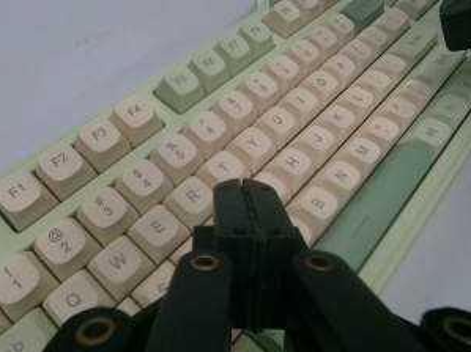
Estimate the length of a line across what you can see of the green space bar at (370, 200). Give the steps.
True size: about 1.7 cm
Edges: (358, 190), (392, 218)
Size in pixels = sqrt((392 - 358)^2 + (218 - 190)^2) = 44 px
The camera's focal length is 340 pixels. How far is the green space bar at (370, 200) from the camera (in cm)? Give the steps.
Depth = focal length * true size / size in pixels = 340 * 1.7 / 44 = 13.1 cm
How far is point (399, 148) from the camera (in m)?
0.161
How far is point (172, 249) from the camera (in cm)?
12.8
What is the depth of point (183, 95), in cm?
15.9
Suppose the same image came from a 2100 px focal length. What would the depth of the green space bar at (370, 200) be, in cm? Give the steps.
Depth = focal length * true size / size in pixels = 2100 * 1.7 / 44 = 81.1 cm
